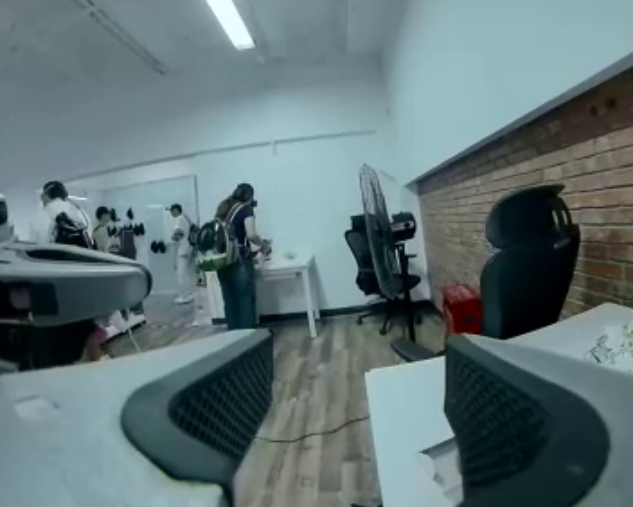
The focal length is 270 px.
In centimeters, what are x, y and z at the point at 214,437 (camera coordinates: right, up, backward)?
(-2.8, -5.0, -6.9)

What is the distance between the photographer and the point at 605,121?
1.618 feet

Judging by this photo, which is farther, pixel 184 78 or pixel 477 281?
pixel 184 78

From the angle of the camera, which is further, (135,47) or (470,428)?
(135,47)

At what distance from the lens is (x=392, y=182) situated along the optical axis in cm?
297.8

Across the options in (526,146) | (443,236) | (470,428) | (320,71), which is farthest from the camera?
(320,71)

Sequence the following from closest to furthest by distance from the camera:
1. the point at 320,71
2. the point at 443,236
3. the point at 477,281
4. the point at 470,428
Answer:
the point at 470,428 → the point at 477,281 → the point at 443,236 → the point at 320,71

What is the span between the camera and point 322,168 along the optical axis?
10.047 ft

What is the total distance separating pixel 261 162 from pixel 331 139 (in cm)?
87.9

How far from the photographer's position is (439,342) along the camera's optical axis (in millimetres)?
2165

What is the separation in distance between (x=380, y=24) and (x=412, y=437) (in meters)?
3.189

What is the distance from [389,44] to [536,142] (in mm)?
2167

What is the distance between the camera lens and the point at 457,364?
0.276 feet

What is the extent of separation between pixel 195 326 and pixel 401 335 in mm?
2524

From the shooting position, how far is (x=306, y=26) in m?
2.257

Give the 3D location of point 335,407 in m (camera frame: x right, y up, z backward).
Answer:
(0.096, -0.975, -1.673)

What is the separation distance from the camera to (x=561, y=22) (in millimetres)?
409

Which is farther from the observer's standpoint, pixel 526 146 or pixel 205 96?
pixel 205 96

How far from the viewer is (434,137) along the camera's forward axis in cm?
167.8

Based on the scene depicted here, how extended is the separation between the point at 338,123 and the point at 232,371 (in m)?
3.266

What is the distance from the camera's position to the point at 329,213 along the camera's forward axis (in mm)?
3134

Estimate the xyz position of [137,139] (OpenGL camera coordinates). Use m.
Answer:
(-2.477, 1.433, -3.252)

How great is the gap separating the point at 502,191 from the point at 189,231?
3.472 m
